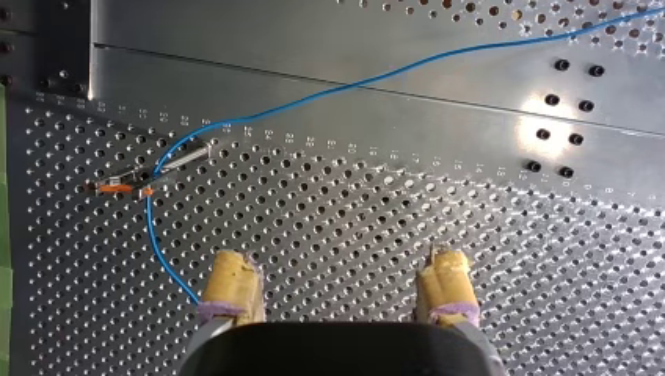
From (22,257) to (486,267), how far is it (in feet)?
1.559

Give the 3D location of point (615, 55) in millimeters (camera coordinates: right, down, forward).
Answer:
(240, -125, 405)

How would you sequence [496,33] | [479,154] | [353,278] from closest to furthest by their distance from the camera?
[496,33] < [479,154] < [353,278]

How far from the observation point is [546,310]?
472 mm

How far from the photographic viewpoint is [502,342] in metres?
0.485

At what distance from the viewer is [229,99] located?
436mm

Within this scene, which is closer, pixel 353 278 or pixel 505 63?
pixel 505 63

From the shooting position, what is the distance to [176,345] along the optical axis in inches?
20.04

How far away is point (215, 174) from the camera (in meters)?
0.456

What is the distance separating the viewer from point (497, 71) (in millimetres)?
415

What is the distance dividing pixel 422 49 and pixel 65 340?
0.478 meters

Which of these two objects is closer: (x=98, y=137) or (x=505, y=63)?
(x=505, y=63)

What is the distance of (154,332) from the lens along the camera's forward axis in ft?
1.663

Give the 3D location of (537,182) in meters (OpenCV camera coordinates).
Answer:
(0.188, -0.017, 0.439)

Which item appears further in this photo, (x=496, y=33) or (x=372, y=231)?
(x=372, y=231)

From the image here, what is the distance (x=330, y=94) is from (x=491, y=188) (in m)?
0.174

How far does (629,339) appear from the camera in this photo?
1.555 ft

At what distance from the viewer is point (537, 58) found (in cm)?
41.0

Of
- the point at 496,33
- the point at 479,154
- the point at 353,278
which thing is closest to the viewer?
the point at 496,33

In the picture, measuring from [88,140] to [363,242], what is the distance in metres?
0.283

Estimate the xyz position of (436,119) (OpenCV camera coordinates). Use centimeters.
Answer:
(9.3, -7.4, 42.9)

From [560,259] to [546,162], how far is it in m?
0.098

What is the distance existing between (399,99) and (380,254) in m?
0.151
